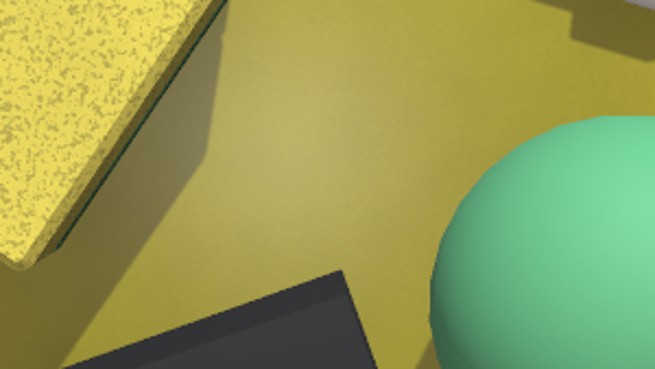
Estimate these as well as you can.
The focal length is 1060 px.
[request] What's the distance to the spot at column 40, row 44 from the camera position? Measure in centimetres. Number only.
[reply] 19.0
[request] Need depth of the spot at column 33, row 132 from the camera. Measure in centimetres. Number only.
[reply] 19.1
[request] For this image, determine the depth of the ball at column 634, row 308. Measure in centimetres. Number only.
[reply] 15.5
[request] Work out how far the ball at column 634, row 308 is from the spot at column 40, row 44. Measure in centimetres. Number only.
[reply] 11.1
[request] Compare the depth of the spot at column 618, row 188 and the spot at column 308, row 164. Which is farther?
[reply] spot at column 308, row 164
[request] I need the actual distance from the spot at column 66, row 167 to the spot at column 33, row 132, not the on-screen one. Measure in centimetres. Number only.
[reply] 0.9
